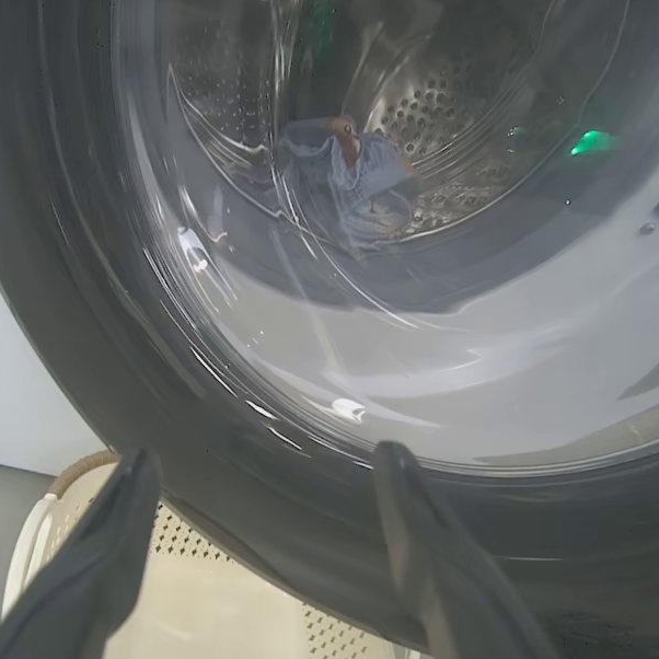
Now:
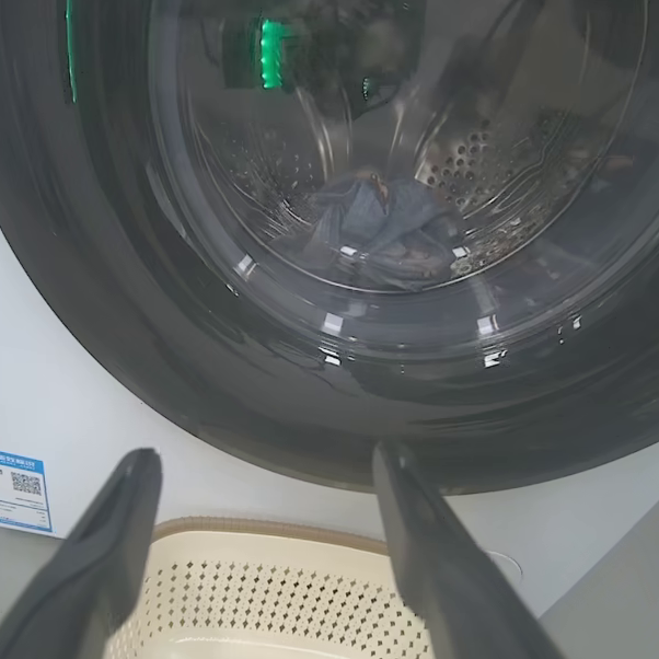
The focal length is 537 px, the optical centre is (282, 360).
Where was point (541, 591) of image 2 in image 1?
hidden
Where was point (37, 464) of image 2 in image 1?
out of view
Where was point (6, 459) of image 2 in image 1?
out of view
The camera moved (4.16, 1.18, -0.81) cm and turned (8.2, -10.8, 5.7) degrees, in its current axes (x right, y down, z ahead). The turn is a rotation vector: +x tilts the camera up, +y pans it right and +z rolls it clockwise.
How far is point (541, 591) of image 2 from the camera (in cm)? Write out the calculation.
In image 1: hidden, so can't triangulate
Depth by eye: about 50.6 cm
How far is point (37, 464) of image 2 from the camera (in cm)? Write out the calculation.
In image 1: out of view, so can't triangulate
Depth by eye: about 44.4 cm
